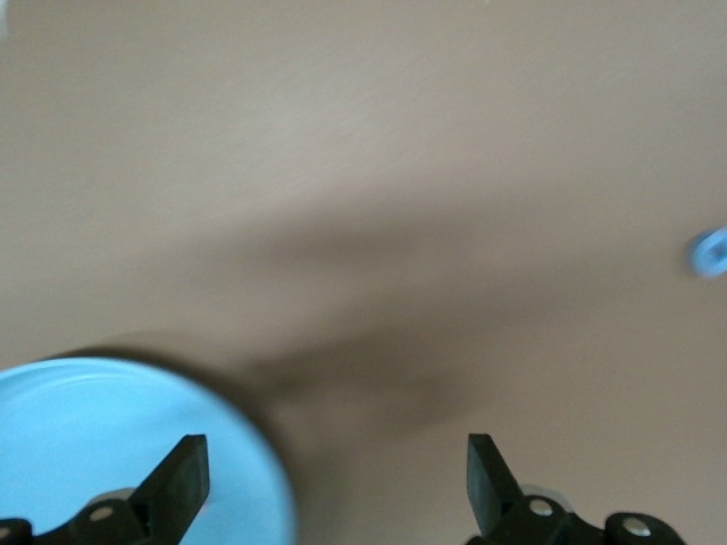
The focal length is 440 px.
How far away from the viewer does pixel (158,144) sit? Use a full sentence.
Pixel (158,144) has a depth from the camera of 219 mm.
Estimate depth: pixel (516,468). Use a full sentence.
Pixel (516,468) sits 271 mm from the camera.
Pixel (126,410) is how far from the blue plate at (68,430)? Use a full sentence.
As the crow flies, the blue plate at (68,430) to pixel (126,410) is 34 mm.
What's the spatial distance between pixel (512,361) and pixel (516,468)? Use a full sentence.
The vector from pixel (512,361) to pixel (516,468) has a length of 71 mm.
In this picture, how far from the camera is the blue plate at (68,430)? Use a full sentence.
The distance between the lens and the blue plate at (68,430) is 240 mm.
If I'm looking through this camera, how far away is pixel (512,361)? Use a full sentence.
Pixel (512,361) has a depth from the camera of 256 mm.
